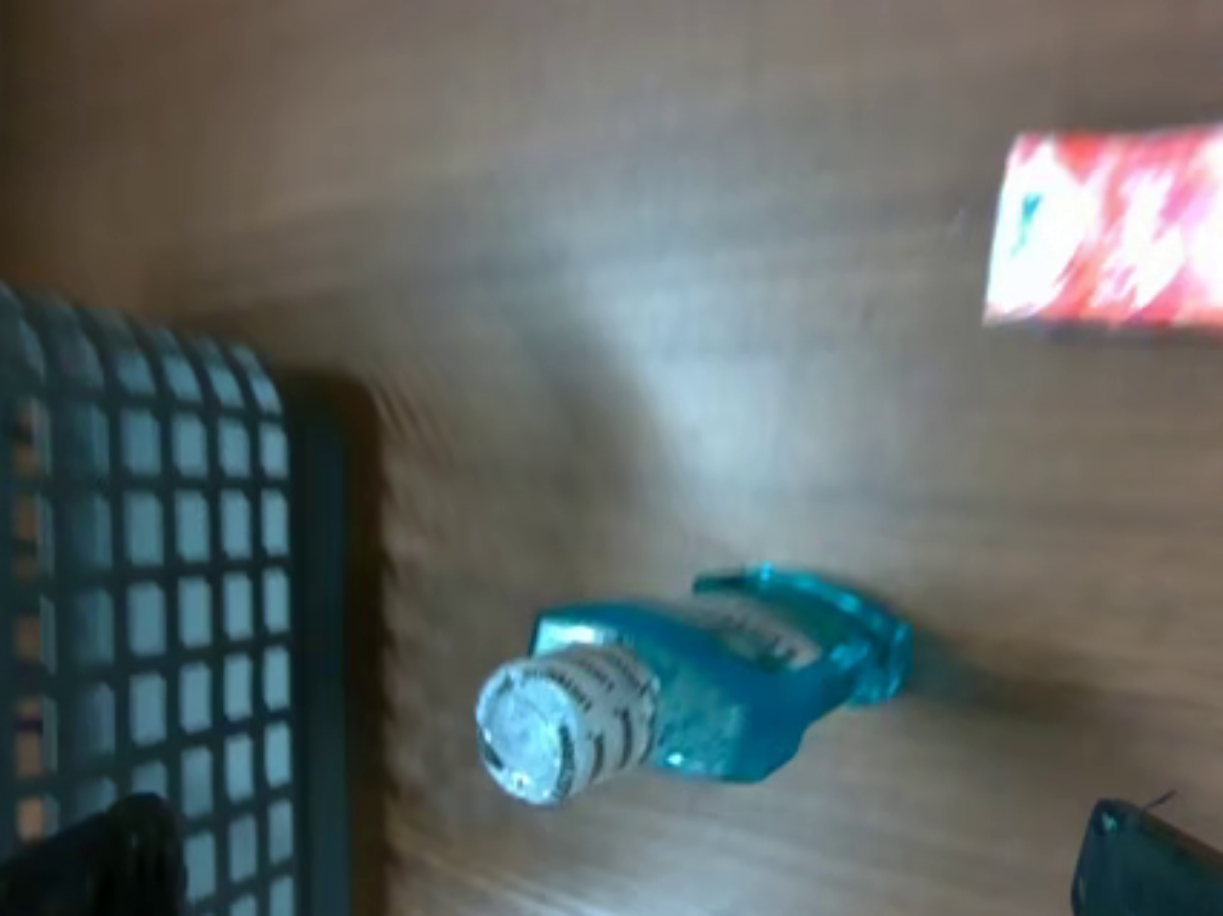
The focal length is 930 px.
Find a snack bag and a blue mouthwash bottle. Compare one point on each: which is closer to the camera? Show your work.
Snack bag: pixel (1138, 225), depth ≈ 26.2 cm
Blue mouthwash bottle: pixel (684, 684), depth ≈ 22.2 cm
Comparison: 22.2 < 26.2
Closer to the camera: blue mouthwash bottle
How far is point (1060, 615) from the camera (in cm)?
30.3
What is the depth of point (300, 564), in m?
0.442
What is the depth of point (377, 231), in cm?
46.3
